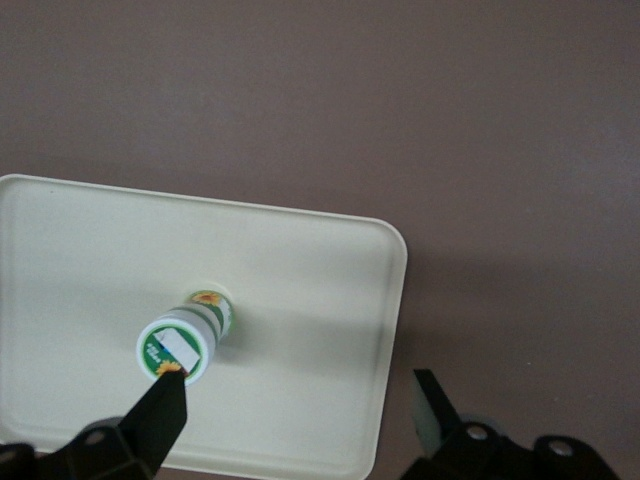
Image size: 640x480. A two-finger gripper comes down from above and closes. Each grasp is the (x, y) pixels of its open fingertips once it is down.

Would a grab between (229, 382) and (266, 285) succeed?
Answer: No

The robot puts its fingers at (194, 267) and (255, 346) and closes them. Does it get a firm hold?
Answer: No

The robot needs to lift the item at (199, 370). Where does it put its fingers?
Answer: [[171, 384], [204, 287]]

